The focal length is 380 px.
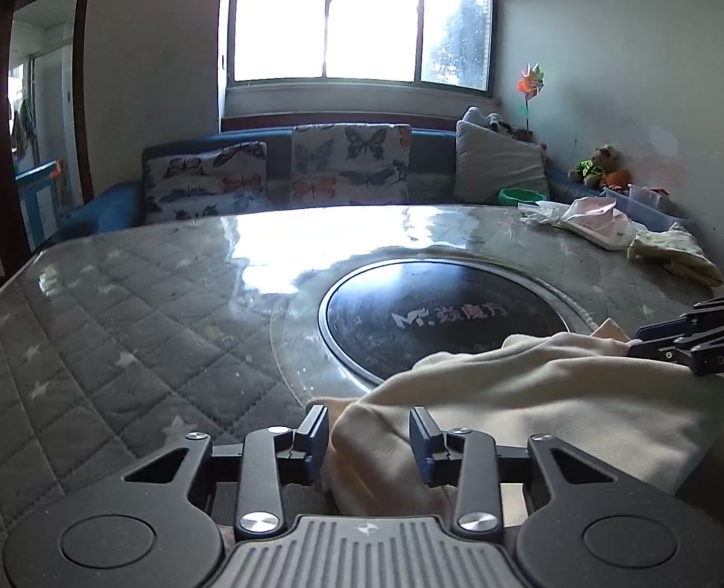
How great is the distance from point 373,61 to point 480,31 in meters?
0.99

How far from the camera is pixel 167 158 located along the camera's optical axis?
1.57m

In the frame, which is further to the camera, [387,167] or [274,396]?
[387,167]

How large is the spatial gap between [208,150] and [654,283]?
1.86 metres

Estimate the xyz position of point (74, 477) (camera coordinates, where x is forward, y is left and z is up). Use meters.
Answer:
(0.155, 0.176, -0.106)

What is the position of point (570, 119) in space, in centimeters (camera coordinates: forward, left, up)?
(196.8, -134.0, 116.7)

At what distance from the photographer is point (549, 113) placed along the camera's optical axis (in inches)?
84.50

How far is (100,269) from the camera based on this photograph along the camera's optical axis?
0.41m

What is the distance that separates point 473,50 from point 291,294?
3.14 metres

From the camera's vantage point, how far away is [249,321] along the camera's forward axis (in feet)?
1.03

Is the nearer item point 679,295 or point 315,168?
point 679,295

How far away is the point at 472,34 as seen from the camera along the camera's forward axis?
2.46 metres

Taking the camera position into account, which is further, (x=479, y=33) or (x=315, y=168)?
(x=479, y=33)

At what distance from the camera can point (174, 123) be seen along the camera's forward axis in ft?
5.46

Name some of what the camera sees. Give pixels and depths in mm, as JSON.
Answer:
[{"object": "cream garment", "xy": [544, 393], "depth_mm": 198}, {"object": "pale yellow cloth", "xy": [675, 255], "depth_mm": 467}, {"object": "black round inset", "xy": [443, 318], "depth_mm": 332}, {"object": "quilted table", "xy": [115, 348], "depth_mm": 269}]

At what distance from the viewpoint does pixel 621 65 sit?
1.44m

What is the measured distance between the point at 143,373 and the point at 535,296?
38.3cm

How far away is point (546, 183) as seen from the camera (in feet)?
6.42
